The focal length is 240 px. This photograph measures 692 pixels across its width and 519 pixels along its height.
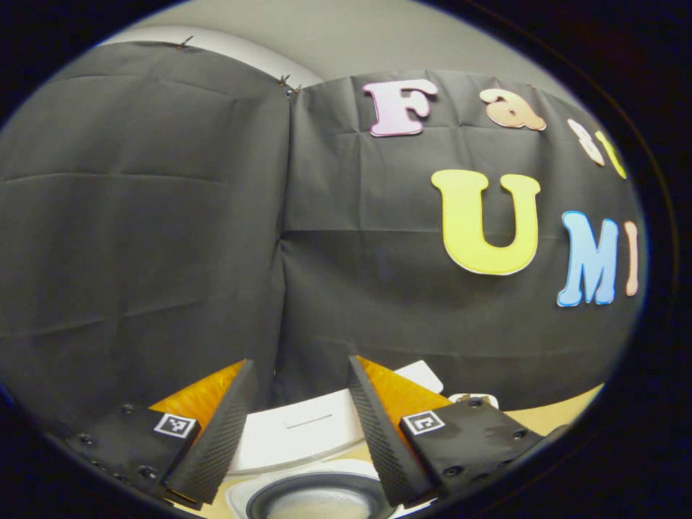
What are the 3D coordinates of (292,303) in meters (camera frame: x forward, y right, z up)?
(0.769, -0.184, -0.173)

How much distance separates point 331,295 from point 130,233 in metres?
0.608

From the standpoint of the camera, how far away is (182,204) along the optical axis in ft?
1.471

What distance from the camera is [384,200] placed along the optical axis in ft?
2.227

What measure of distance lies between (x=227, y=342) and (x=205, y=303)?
15.5 centimetres

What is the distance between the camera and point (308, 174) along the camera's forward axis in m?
0.771

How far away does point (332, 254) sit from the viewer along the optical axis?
72.9 centimetres

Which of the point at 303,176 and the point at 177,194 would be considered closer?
the point at 177,194

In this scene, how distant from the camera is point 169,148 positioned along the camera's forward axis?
393 millimetres

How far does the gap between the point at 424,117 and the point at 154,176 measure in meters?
0.861

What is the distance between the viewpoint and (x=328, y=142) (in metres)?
0.752

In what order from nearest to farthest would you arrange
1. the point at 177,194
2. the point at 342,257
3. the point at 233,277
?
the point at 177,194, the point at 233,277, the point at 342,257

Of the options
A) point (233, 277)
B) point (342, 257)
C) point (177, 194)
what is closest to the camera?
point (177, 194)

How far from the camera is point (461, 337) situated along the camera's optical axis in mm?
588

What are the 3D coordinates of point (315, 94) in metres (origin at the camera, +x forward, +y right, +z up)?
(0.773, -0.088, 0.844)

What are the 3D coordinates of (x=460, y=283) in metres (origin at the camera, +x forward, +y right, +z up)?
(0.599, 0.330, -0.074)

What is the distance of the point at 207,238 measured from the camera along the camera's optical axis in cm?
52.0

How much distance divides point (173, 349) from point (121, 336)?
147mm

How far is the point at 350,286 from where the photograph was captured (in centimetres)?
70.9

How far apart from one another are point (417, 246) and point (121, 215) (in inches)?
30.08

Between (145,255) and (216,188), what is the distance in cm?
28.6

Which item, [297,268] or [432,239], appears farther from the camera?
[297,268]

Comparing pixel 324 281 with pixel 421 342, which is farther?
pixel 324 281
